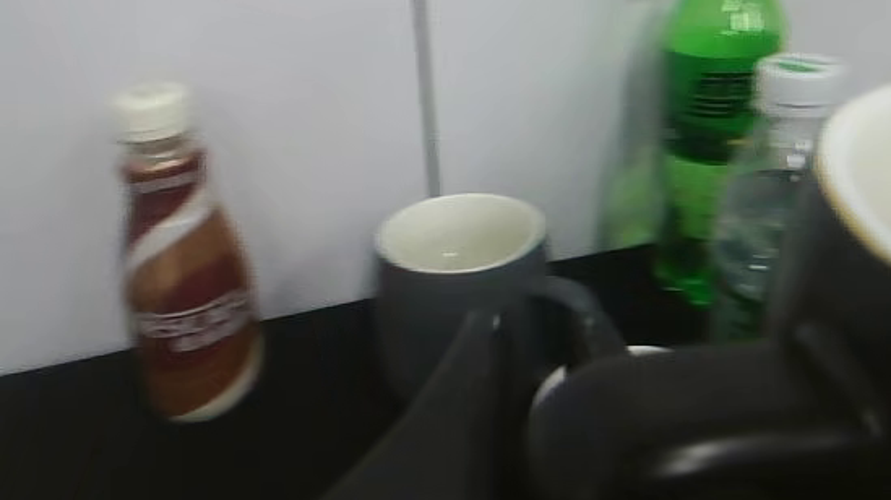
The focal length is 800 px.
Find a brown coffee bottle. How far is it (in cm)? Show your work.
Position in the image: (184, 263)
Endpoints: (142, 88), (215, 416)
Span in the image = √((215 - 142)² + (416 - 88)²) = 336 px
Actual span ≈ 15.8 cm
Depth = focal length · actual span / span in the image = 800 · 15.8 / 336 = 37.6 cm
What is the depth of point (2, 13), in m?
0.36
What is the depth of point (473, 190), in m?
0.47
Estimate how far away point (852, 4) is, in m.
0.51
